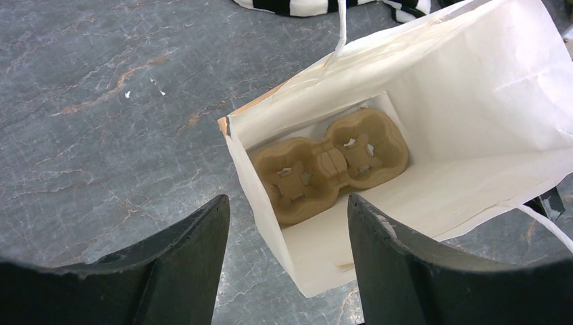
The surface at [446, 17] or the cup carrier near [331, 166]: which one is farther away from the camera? Seen from the camera, of the surface at [446, 17] and the cup carrier near [331, 166] the further one is the cup carrier near [331, 166].
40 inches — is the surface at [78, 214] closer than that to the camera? Yes.
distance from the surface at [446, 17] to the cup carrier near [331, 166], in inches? The direct distance between the surface at [446, 17] and the cup carrier near [331, 166] works out to 8.7 inches.
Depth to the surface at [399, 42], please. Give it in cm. The range from the camera to the surface at [399, 42] is 20.3 centimeters.
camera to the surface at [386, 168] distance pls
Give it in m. The estimated depth of the surface at [386, 168] from the camera is 0.394 meters.
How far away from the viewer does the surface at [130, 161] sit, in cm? The camera is separated from the surface at [130, 161] by 40.1 centimeters.
